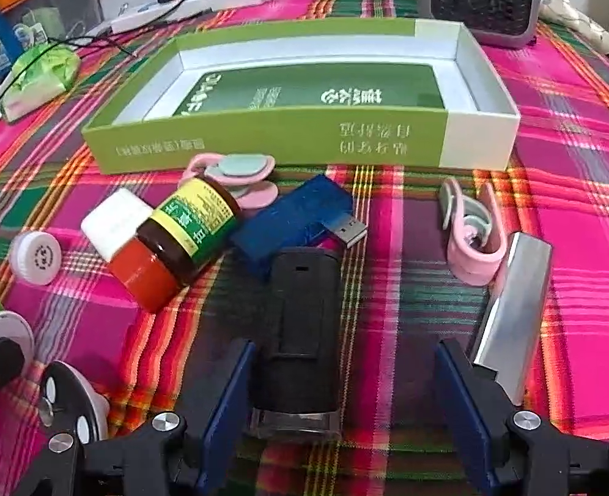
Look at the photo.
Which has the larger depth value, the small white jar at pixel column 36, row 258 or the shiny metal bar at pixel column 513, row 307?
The small white jar, I'd say.
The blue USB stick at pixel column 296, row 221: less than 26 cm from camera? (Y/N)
Y
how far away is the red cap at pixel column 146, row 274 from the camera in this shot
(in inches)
I'd estimate 5.1 in.
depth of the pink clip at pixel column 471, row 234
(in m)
About 0.134 m.
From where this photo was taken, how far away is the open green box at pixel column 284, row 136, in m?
Maybe 0.177 m.
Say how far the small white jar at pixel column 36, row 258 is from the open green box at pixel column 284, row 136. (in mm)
approx 139 mm
